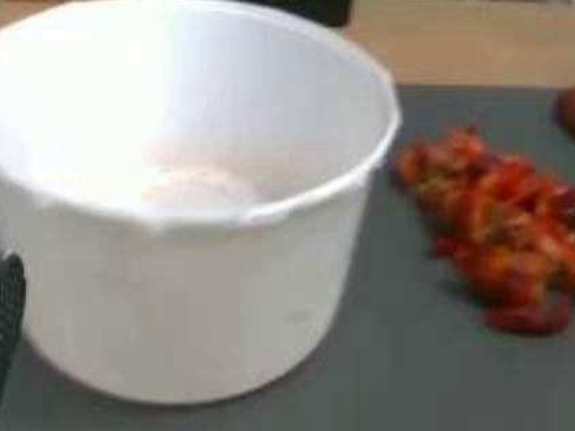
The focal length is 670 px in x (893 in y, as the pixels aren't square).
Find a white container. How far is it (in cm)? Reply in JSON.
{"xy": [173, 151], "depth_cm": 46.8}
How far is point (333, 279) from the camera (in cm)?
33.2
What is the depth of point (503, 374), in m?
0.356
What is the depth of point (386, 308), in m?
0.386
